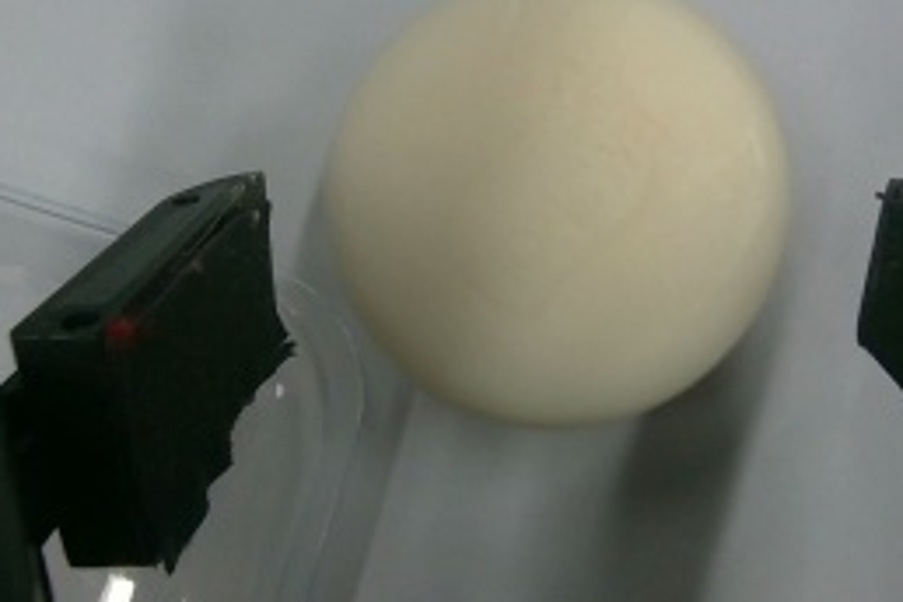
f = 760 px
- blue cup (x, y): Not in frame
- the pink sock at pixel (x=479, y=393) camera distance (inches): Can't see any pink sock
